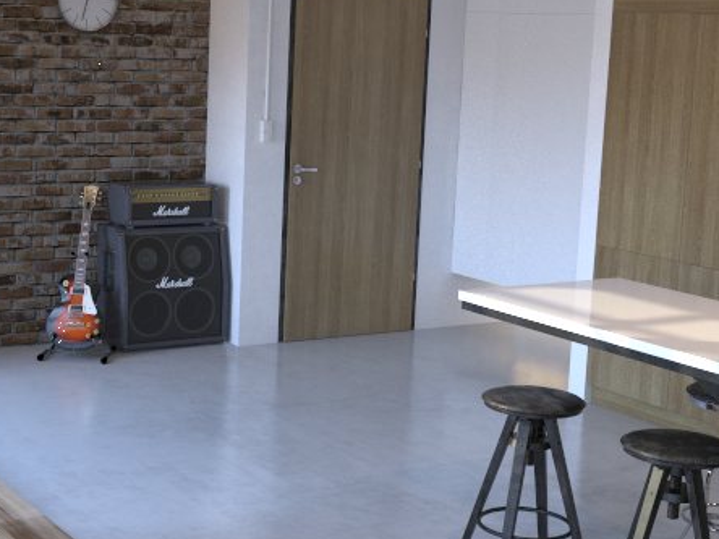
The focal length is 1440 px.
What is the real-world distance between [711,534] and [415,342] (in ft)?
11.0

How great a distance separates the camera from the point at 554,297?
5392 millimetres

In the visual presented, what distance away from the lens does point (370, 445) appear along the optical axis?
654 cm

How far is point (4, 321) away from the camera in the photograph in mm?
8043

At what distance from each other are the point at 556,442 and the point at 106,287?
3.88 meters

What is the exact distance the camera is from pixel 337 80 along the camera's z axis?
8.49 metres

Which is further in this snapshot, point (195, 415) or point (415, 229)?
point (415, 229)

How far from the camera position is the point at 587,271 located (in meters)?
7.42

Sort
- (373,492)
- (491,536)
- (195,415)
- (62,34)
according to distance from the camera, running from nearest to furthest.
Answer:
(491,536) < (373,492) < (195,415) < (62,34)

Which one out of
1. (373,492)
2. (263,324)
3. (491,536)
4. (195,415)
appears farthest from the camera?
(263,324)

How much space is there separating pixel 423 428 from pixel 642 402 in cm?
115

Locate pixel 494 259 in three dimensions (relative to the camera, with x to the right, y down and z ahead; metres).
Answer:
(0.82, -0.06, 8.86)

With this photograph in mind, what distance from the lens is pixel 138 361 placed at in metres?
7.91

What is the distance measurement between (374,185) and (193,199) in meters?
1.17

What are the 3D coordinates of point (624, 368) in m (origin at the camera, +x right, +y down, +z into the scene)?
(1.31, 0.49, 7.24)

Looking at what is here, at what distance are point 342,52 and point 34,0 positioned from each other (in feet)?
5.97

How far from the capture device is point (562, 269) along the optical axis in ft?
27.4

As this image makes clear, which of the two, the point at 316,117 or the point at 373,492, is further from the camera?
the point at 316,117

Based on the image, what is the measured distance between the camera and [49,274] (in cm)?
815

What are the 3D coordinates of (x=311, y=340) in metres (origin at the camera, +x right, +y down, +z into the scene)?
(-0.29, 0.43, 8.66)

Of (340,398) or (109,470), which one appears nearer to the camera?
(109,470)

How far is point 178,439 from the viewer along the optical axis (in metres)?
6.47

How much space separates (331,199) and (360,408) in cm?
182
